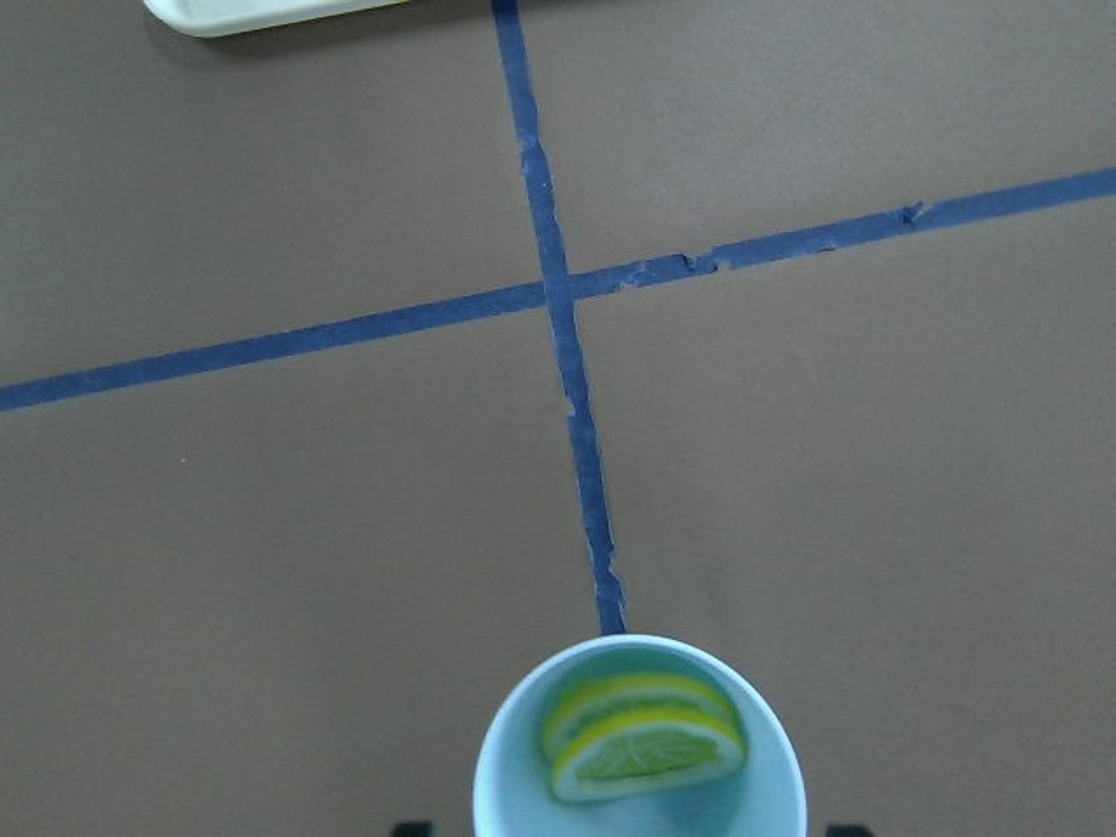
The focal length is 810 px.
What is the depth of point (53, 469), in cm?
31.1
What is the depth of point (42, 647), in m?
0.30
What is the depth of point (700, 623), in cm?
27.4
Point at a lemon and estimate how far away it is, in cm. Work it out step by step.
Pixel: (637, 750)
Endpoints: (554, 765), (739, 733)
Apparent span = √((739 − 554)² + (765 − 733)²) = 188 px
Real span ≈ 6.0 cm
Distance = focal length × real span / apparent span = 810 × 6.0 / 188 = 25.9 cm
